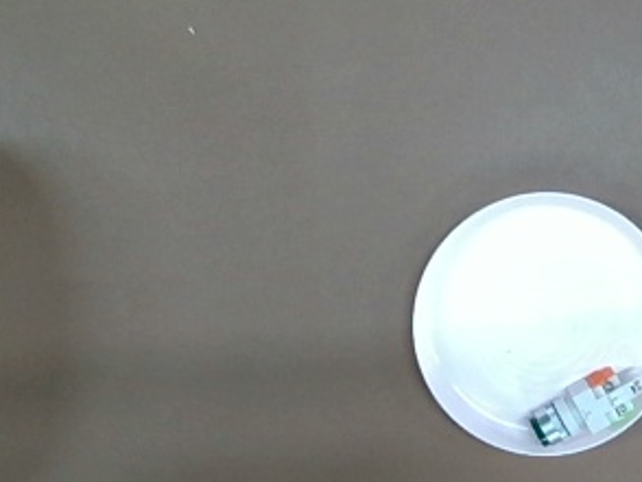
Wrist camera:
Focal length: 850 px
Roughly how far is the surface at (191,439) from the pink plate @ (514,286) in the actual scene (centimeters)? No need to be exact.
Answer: 26 cm
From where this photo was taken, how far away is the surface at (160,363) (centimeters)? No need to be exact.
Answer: 64 cm
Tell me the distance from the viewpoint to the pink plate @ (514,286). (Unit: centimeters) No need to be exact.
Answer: 58 cm
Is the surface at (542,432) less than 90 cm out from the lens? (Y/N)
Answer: Y
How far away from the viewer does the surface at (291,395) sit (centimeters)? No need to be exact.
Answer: 62 cm
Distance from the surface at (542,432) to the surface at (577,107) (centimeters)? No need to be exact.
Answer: 23 cm
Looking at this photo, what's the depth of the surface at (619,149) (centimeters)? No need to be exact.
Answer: 57 cm
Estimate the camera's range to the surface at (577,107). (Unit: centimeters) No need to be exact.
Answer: 58 cm
